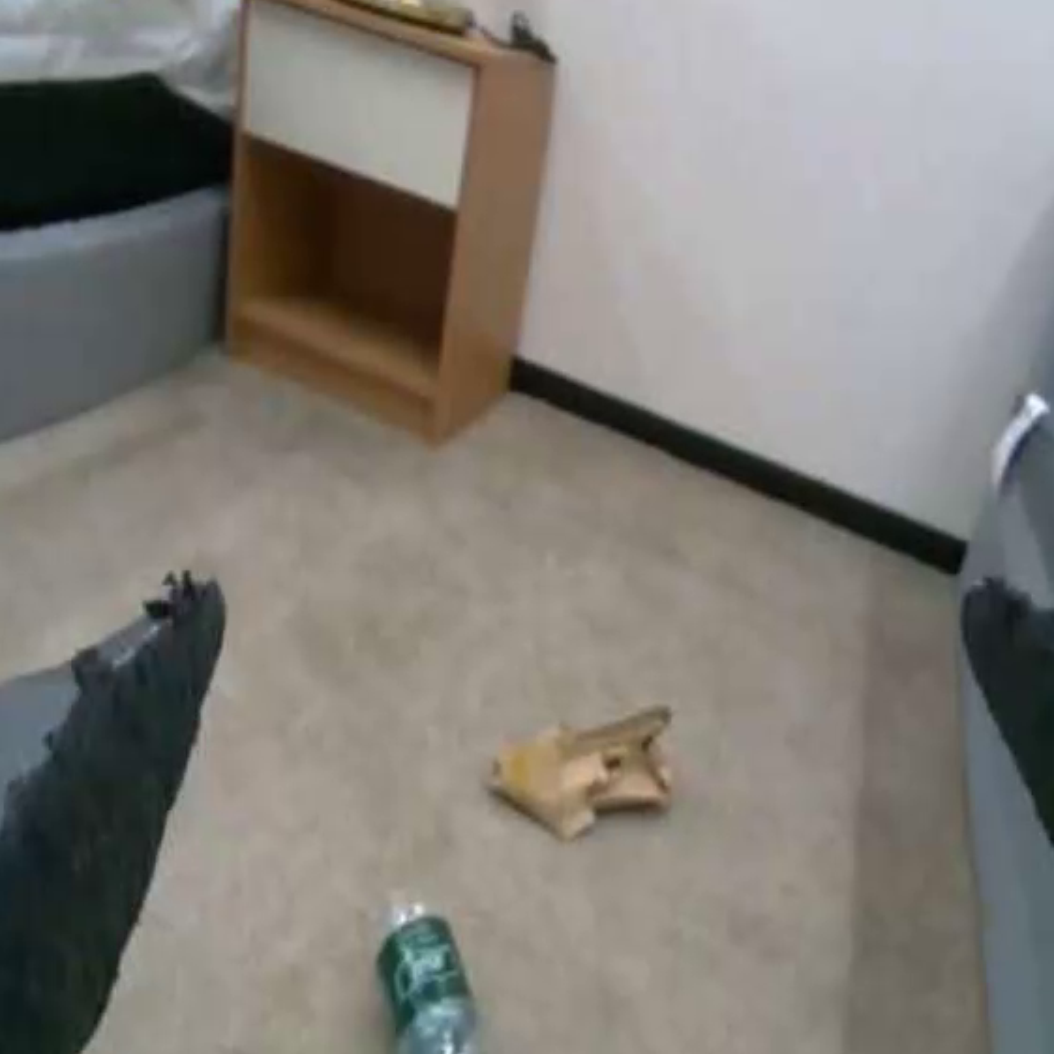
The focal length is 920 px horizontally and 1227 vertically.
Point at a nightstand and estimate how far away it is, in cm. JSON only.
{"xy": [383, 220], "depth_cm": 167.0}
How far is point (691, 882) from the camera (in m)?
0.845
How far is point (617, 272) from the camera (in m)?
1.599
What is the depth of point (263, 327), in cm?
149.9
